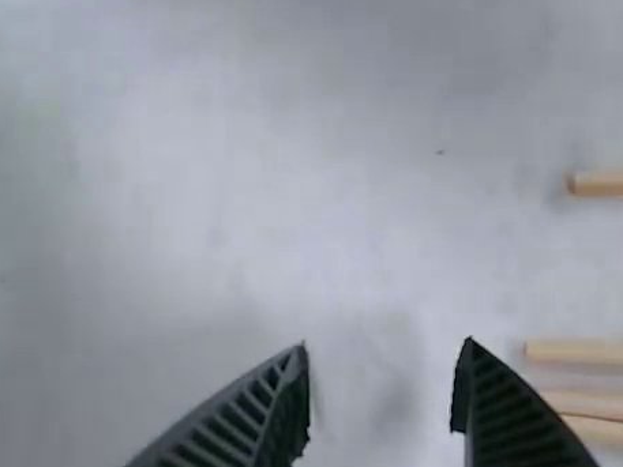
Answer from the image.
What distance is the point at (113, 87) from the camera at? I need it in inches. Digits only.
5.8
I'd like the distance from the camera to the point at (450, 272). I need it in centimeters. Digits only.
13.8
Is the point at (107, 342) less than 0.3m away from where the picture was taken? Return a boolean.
true
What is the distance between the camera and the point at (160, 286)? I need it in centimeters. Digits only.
14.2
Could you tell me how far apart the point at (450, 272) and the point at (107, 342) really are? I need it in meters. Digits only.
0.079
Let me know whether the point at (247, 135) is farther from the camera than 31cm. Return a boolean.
false
